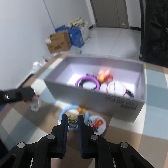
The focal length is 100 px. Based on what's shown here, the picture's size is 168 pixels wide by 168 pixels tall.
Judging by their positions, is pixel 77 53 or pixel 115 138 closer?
pixel 115 138

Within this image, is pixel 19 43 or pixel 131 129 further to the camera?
pixel 19 43

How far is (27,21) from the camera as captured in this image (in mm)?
817

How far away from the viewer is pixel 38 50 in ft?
3.503

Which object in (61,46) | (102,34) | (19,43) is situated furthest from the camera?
(102,34)

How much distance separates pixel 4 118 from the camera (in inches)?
7.80

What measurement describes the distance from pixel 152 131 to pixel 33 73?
1175mm

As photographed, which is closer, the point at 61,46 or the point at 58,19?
the point at 61,46

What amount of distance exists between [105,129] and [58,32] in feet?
4.594

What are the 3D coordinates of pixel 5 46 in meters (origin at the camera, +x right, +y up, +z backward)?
(-0.758, 0.396, -0.684)

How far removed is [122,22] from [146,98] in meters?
2.415

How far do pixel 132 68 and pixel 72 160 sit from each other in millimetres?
202

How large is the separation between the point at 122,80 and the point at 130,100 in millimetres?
107

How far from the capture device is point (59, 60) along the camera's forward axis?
36.1 centimetres

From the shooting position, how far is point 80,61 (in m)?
0.236

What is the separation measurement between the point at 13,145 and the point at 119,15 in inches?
102.32

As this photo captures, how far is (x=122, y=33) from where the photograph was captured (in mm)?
1693

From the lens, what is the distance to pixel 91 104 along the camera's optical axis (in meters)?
0.165

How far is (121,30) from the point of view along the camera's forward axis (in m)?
1.835

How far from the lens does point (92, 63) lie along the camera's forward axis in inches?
8.79

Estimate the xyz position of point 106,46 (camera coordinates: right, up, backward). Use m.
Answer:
(0.333, 0.555, -1.335)

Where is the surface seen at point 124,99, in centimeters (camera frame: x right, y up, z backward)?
(5.4, -2.0, -12.2)

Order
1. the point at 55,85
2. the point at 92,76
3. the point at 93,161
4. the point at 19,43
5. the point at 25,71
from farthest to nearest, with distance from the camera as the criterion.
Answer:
the point at 25,71 > the point at 19,43 > the point at 92,76 > the point at 55,85 > the point at 93,161
